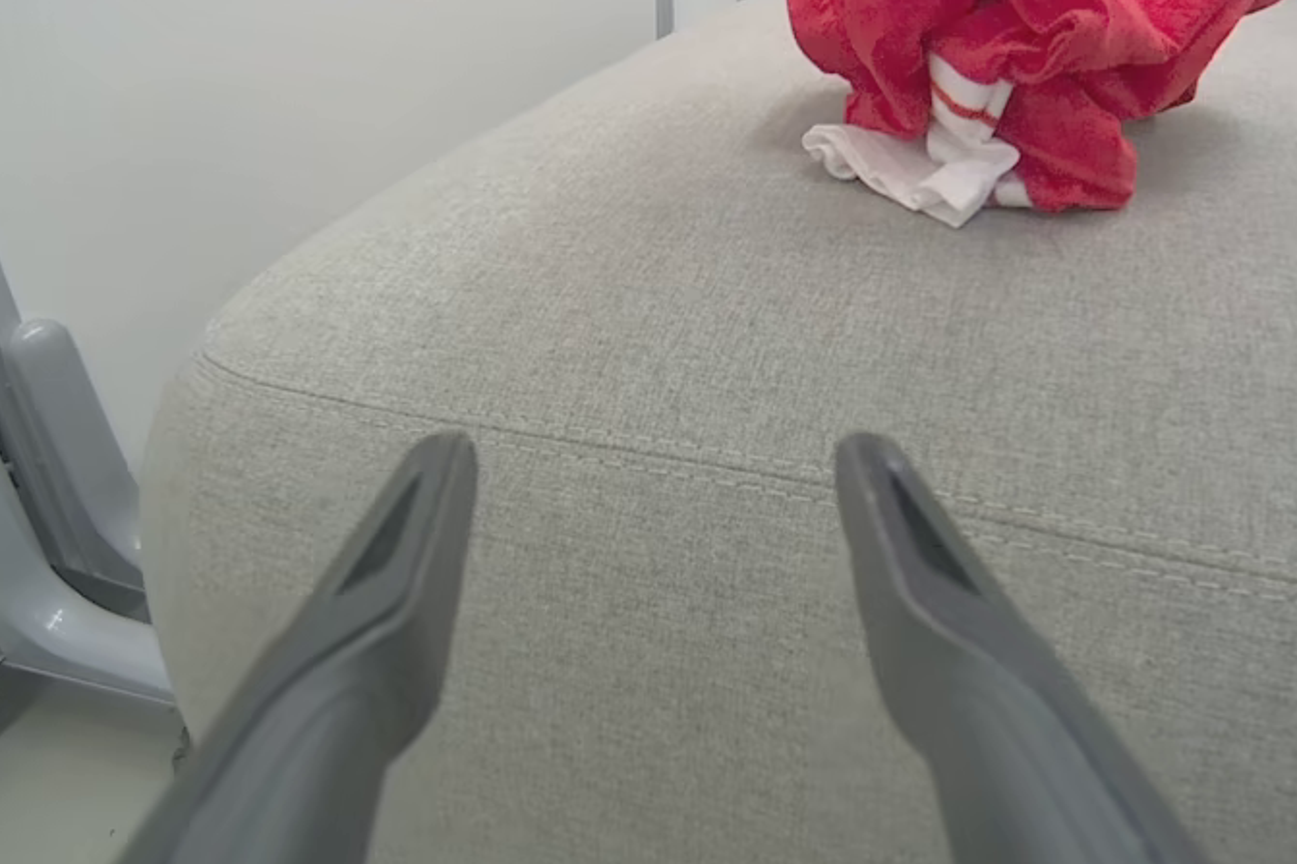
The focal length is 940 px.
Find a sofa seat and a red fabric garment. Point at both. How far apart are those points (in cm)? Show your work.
Sofa seat: at (1284, 312), depth ≈ 25.9 cm
Red fabric garment: at (1052, 2), depth ≈ 28.1 cm
Gap in the image plane ≈ 11.0 cm
Depth gap = 28.1 − 25.9 = 2.2 cm
Straight-line distance = √(gap in the image plane² + depth gap²) = √(11.0² + 2.2²) = 11.2 cm
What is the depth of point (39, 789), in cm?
54.9
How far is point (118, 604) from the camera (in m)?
0.60
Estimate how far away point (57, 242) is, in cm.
55.9
